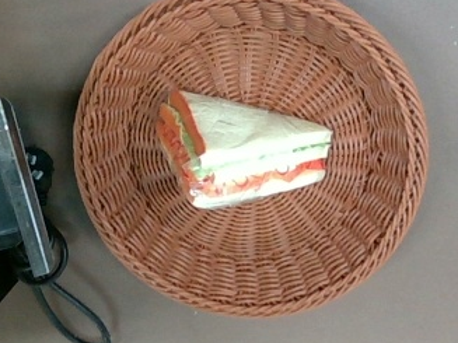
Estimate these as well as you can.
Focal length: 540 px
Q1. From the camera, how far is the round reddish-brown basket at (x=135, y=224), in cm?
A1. About 50.2 centimetres.

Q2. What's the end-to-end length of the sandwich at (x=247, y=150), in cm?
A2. About 14.3 centimetres.

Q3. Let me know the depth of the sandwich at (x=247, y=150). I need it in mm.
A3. About 389 millimetres.

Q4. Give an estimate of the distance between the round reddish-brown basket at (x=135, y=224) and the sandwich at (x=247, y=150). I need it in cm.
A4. About 16.4 centimetres.

